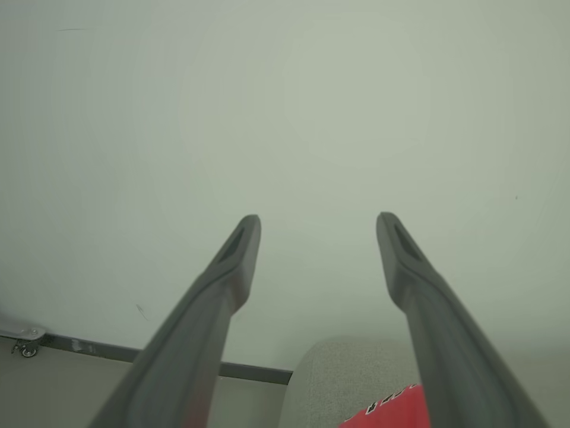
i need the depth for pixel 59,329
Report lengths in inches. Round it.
Close to 36 in.
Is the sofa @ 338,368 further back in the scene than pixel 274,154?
no
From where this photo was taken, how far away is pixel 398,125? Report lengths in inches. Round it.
About 25 in.
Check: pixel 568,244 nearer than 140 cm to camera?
yes
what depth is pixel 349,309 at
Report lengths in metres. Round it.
Around 0.76 m.
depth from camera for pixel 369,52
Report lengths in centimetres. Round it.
It's about 60 cm away.
